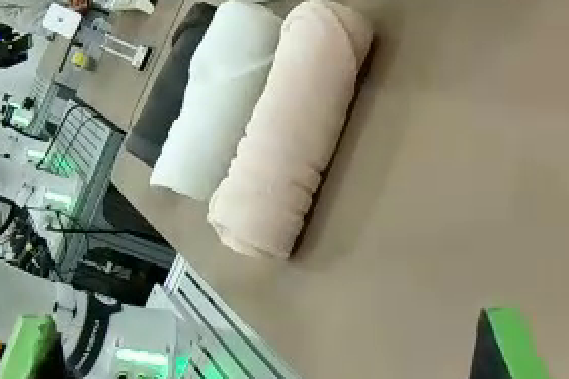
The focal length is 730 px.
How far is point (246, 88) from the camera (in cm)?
73.5
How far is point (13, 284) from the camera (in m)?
0.95
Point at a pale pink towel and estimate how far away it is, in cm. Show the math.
Pixel: (262, 201)
Opposite edges: (240, 253), (342, 6)
Apparent size = √((342 − 240)² + (253 − 6)²) = 267 px
Real size ≈ 21.5 cm
Distance from the camera = focal length × real size ÷ apparent size = 730 × 21.5 ÷ 267 = 58.8 cm
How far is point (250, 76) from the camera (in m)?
0.73
